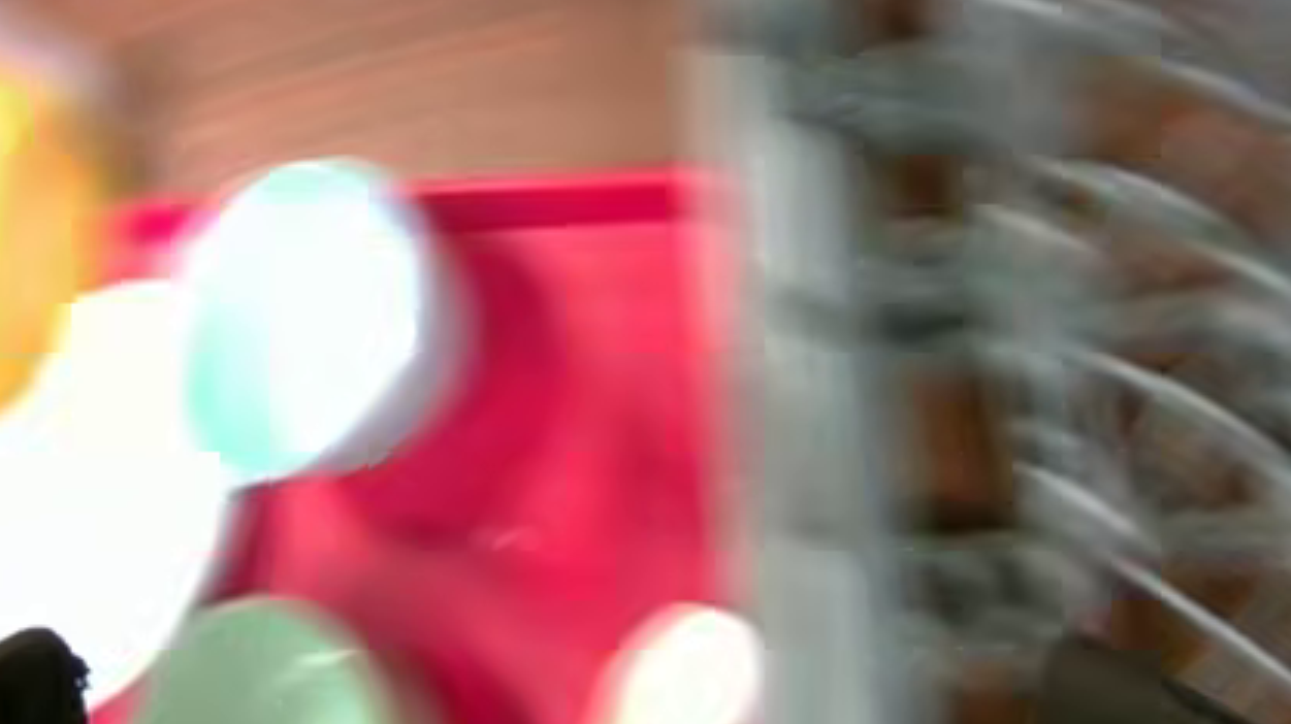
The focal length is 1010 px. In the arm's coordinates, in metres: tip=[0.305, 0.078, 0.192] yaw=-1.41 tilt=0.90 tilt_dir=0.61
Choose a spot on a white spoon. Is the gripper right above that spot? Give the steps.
White spoon: at (679, 688)
Going straight down, the gripper lands at: (893, 686)
Gap right in the picture ~ -0.067 m
Gap up in the picture ~ 0.000 m
Picture right, in the arm's axes = (cos(yaw), sin(yaw)) = (cos(-1.41), sin(-1.41)) = (0.160, -0.987)
Picture up, in the arm's axes = (-sin(yaw), cos(yaw)) = (0.987, 0.160)
Move = gap right * picture right + gap up * picture up = -0.067 * (0.160, -0.987) + 0.000 * (0.987, 0.160) = (-0.011, 0.066) m
New position = tip + move = (0.305, 0.078) + (-0.011, 0.066) = (0.294, 0.144) m
Length of the move = sqrt((-0.011)**2 + 0.066**2) = 0.067 m
Lined up (within 0.02 m)? 0.067 >= 0.02, so no
